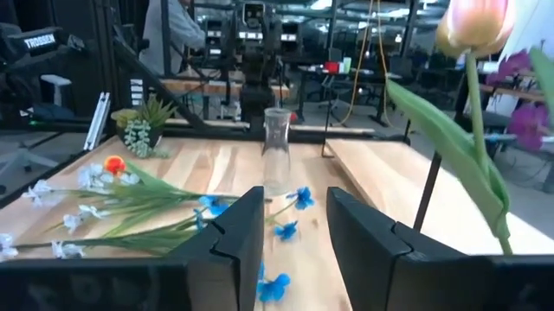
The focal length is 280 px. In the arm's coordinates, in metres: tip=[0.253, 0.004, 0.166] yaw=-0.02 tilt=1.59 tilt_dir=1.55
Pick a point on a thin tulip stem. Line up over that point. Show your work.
Thin tulip stem: at (470, 57)
Going straight down, the gripper lands: below the image
Error right in the image ≈ 0.097 m
Error up in the image ≈ 0.069 m
Image right, in the arm's axes = (cos(yaw), sin(yaw)) = (cos(-0.02), sin(-0.02)) = (1.000, -0.020)
Image up, in the arm's axes = (-sin(yaw), cos(yaw)) = (0.020, 1.000)
Move = error right × image right + error up × image up = 0.097 × (1.000, -0.020) + 0.069 × (0.020, 1.000) = (0.098, 0.067) m
Goal = tip + move = (0.253, 0.004) + (0.098, 0.067) = (0.351, 0.071) m
Length of the move = √(0.098² + 0.067²) = 0.119 m
Already lined up (within 0.02 m)? 0.119 ≥ 0.02, so no
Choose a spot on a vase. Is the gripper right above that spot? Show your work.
Vase: at (275, 155)
Going straight down, the gripper lands: below the image
Error right in the image ≈ -0.007 m
Error up in the image ≈ 0.360 m
Image right, in the arm's axes = (cos(yaw), sin(yaw)) = (cos(-0.02), sin(-0.02)) = (1.000, -0.020)
Image up, in the arm's axes = (-sin(yaw), cos(yaw)) = (0.020, 1.000)
Move = error right × image right + error up × image up = -0.007 × (1.000, -0.020) + 0.360 × (0.020, 1.000) = (0.000, 0.360) m
Goal = tip + move = (0.253, 0.004) + (0.000, 0.360) = (0.253, 0.364) m
Length of the move = √(0.000² + 0.360²) = 0.360 m
Lined up (within 0.02 m)? 0.360 ≥ 0.02, so no
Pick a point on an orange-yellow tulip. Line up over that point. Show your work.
Orange-yellow tulip: at (476, 26)
Going straight down, the gripper lands: below the image
Error right in the image ≈ 0.093 m
Error up in the image ≈ 0.065 m
Image right, in the arm's axes = (cos(yaw), sin(yaw)) = (cos(-0.02), sin(-0.02)) = (1.000, -0.020)
Image up, in the arm's axes = (-sin(yaw), cos(yaw)) = (0.020, 1.000)
Move = error right × image right + error up × image up = 0.093 × (1.000, -0.020) + 0.065 × (0.020, 1.000) = (0.094, 0.063) m
Goal = tip + move = (0.253, 0.004) + (0.094, 0.063) = (0.347, 0.067) m
Length of the move = √(0.094² + 0.063²) = 0.113 m
Already lined up (within 0.02 m)? 0.113 ≥ 0.02, so no
